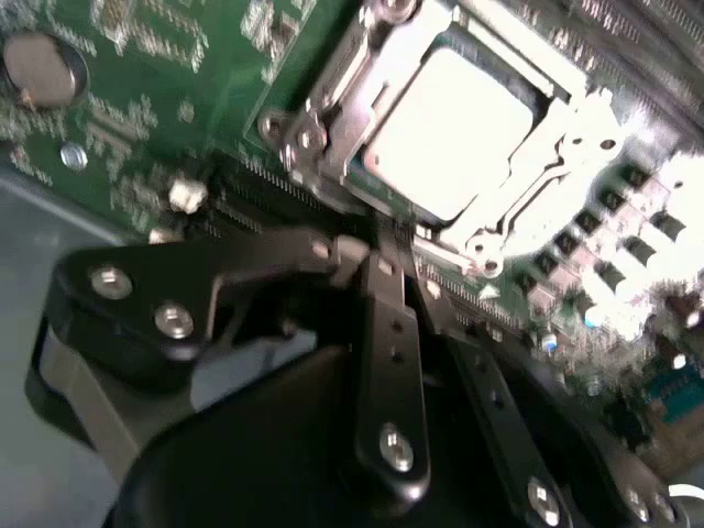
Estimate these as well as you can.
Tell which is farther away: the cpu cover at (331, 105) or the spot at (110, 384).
The cpu cover at (331, 105).
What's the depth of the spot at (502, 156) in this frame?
137mm.
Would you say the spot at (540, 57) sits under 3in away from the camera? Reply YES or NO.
NO.
